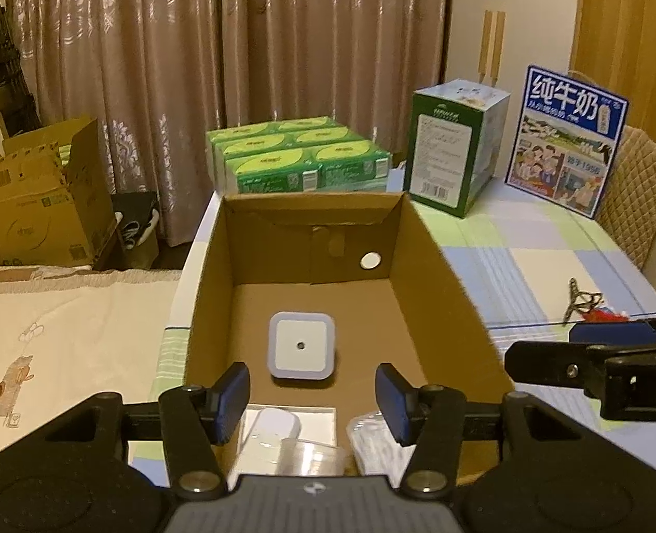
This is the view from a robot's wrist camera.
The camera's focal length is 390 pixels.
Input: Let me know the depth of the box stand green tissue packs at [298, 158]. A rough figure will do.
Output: Around 23 inches.
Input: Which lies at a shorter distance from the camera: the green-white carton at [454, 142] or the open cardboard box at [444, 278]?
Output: Pretty sure it's the open cardboard box.
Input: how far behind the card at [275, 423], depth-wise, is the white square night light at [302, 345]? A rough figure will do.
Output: 2 inches more distance.
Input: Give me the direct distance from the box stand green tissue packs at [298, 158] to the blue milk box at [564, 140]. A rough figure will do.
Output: roughly 22 inches
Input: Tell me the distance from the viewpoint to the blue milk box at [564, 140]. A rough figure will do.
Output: Estimated at 26 inches.
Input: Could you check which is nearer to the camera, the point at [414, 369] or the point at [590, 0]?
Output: Closer: the point at [414, 369]
